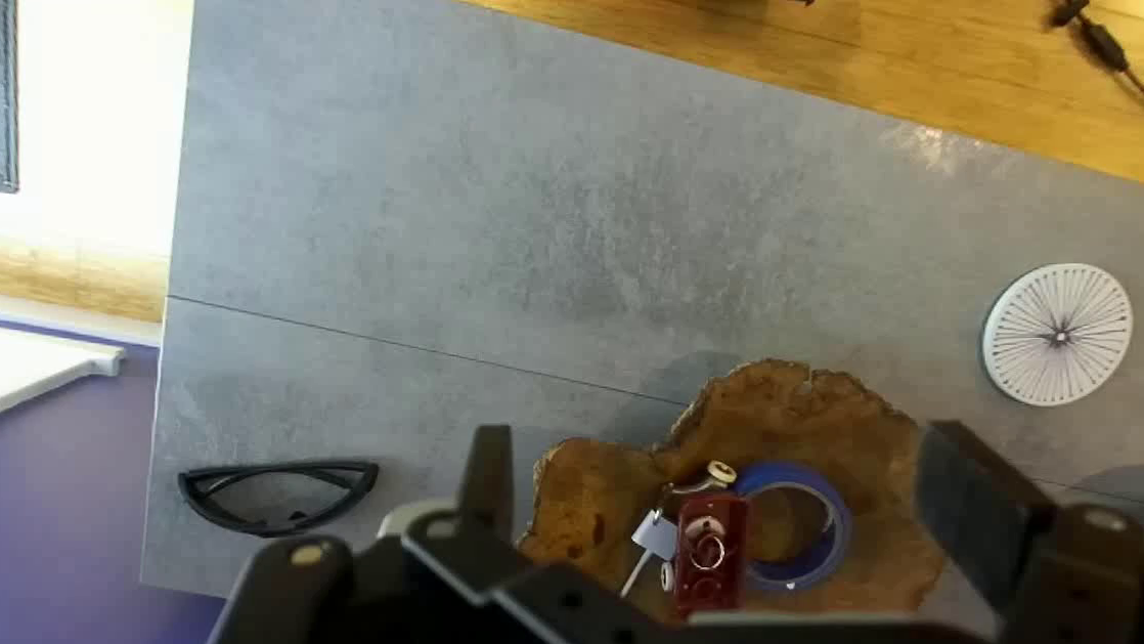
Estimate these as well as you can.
1. A person stands in front of the camera, facing it. Which of their hands, right or left, is farther from the blue tape roll?
right
2. If the photo were rotated 90 degrees clockwise, which would be further left: the blue tape roll or the white disc?
the blue tape roll
3. If a robot misplaced the blue tape roll onto the white disc's location, which direction in the image fixes it, right or left?
left
4. In OpenGL-style texture coordinates with v = 0 at the bottom of the image, which has the smaller v, the blue tape roll or the white disc?
the blue tape roll
5. Rotating the image by a full turn, which half holds the white disc, left or right?
right
